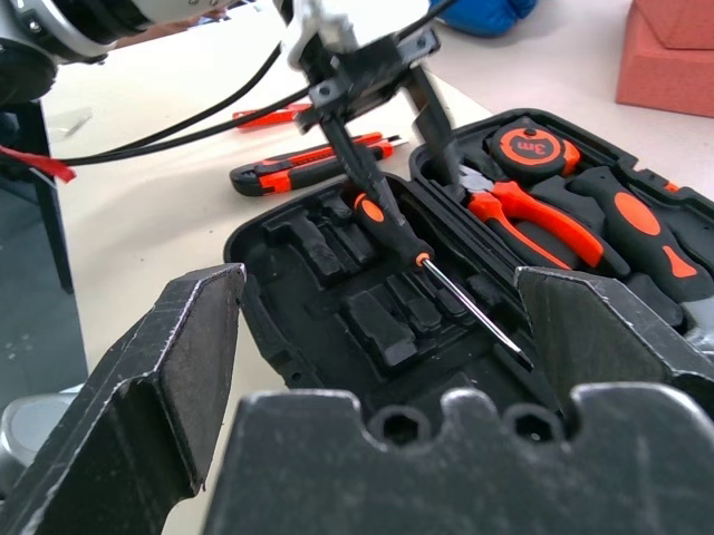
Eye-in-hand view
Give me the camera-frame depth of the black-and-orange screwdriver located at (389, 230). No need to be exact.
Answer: 276 mm.
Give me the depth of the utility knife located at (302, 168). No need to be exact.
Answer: 361 mm.
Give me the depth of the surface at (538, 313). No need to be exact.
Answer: 95 mm.
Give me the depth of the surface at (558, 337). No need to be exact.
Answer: 86 mm.
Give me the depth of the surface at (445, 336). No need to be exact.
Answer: 252 mm.
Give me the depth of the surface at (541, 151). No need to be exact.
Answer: 339 mm.
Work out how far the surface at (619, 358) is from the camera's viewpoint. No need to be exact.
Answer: 67 mm.
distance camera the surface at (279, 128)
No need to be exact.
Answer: 433 mm.
